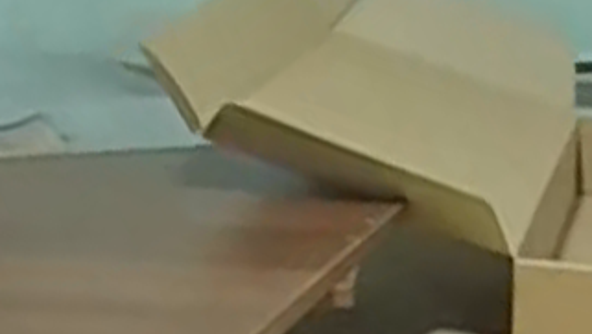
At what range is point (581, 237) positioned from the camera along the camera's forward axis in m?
1.247

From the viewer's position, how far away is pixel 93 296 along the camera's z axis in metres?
0.879

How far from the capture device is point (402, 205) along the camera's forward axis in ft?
3.223

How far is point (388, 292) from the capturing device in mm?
1003

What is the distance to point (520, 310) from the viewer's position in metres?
1.020

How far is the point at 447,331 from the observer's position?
1047 millimetres

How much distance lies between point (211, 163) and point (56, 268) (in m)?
0.206

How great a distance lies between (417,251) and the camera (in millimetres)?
992

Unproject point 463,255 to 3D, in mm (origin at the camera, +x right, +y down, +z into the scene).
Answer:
(122, 65, 1009)

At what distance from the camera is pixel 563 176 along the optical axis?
126.3 cm

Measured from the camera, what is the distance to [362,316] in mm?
1010

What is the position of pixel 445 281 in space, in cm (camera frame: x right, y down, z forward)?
(11.0, 8.4, 102.1)

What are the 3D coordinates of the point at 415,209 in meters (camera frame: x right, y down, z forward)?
(0.084, 0.030, 0.974)
